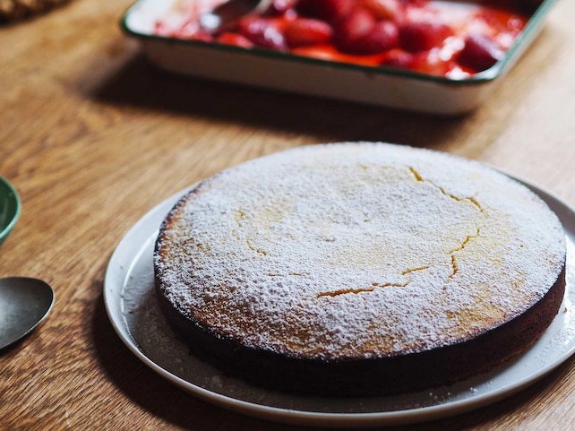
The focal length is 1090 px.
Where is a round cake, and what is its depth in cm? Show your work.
Position in the image: (358, 268)
Endpoints: (154, 271), (562, 264)
Size in pixels = √((562 − 154)² + (271 − 264)²) = 408 px
Real size ≈ 21.3 cm
Distance = focal length × real size / size in pixels = 1090 × 21.3 / 408 = 56.9 cm
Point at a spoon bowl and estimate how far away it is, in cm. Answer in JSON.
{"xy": [4, 313], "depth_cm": 61.4}
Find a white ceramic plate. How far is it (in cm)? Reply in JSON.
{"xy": [351, 412], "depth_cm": 53.0}
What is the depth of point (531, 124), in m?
0.798
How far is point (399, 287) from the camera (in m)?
0.551
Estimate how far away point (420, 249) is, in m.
0.572
